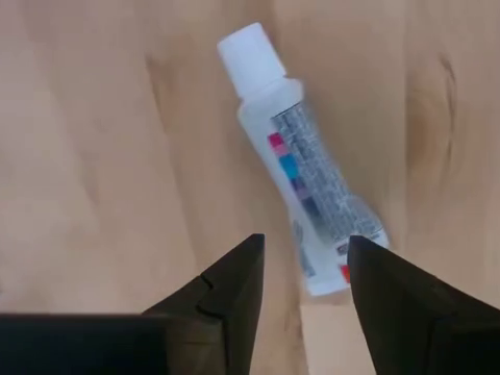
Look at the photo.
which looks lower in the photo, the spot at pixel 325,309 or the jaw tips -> the spot at pixel 325,309
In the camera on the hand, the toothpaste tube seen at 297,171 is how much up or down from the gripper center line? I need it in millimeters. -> 21 up
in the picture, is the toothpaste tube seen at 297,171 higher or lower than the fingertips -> higher
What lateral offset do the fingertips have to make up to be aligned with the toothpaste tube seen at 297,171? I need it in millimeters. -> 5 to the left
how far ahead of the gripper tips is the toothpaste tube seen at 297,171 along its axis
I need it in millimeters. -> 13
